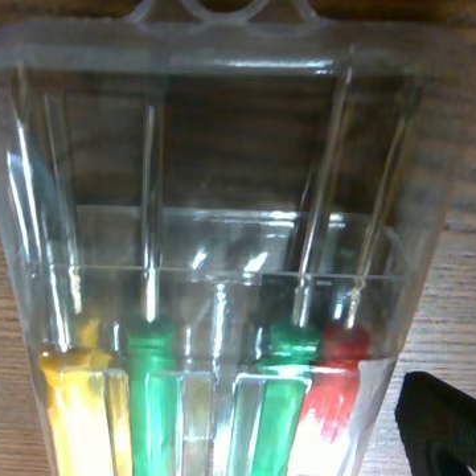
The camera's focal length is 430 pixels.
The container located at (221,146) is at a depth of 8.2 centimetres.
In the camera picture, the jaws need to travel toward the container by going up.
